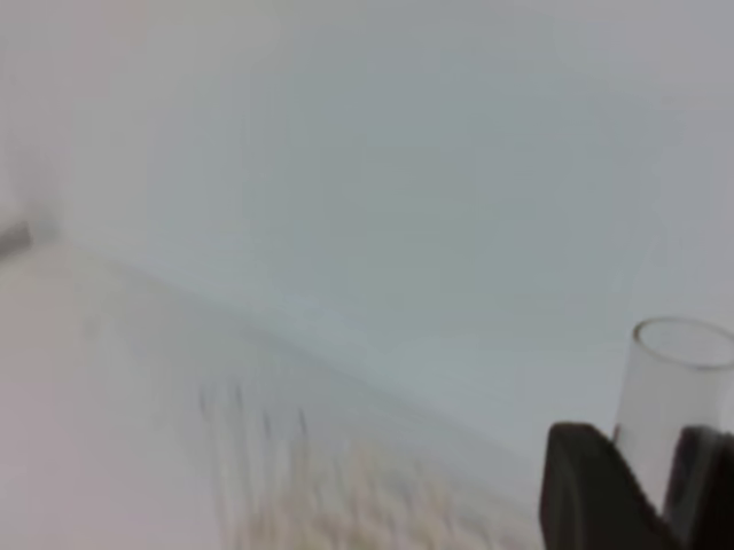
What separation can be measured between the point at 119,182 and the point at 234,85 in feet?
0.560

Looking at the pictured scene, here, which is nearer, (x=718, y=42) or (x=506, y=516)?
(x=718, y=42)

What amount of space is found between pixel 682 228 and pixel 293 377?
28.8 centimetres

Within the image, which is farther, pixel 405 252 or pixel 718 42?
pixel 405 252

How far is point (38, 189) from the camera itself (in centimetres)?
67.0

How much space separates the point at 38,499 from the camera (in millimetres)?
417

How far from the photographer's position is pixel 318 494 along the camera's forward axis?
17.18 inches

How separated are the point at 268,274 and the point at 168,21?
197 mm

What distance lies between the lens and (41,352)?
0.524 metres

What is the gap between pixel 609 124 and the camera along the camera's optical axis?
0.366 m

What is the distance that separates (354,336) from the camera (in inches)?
20.77

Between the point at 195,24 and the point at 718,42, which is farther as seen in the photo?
the point at 195,24

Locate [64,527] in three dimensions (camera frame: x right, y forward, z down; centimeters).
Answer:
(-16.6, 40.2, 13.3)

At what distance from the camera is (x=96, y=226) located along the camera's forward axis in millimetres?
646

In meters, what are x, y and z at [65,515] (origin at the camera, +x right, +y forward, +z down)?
(-0.168, 0.409, 0.128)

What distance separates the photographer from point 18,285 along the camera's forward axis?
591mm

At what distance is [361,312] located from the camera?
0.514m

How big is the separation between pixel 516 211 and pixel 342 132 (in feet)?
0.414

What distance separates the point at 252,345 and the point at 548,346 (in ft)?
0.767

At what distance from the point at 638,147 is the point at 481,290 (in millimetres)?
131

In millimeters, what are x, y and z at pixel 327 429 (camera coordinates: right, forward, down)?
(-19, 486, 93)
